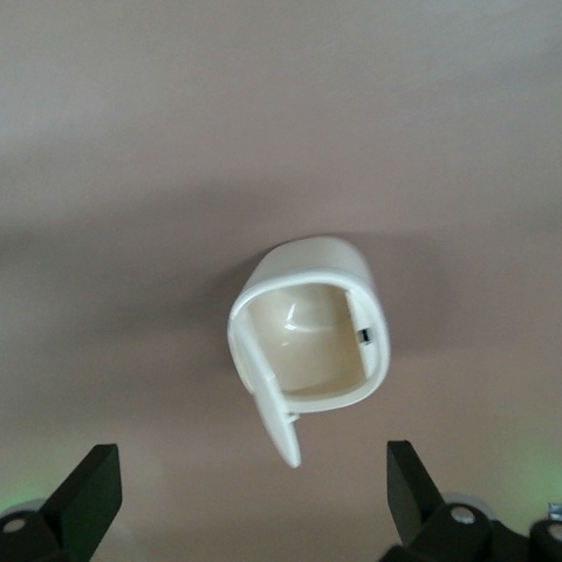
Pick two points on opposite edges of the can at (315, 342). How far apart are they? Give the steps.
True size ~ 13.9 cm
Endpoints: (241, 379), (382, 309)
Apparent size = sqrt((382 - 241)**2 + (379 - 309)**2) = 157 px
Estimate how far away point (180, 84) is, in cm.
43.5
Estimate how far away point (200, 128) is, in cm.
44.9
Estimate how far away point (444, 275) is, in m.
0.48
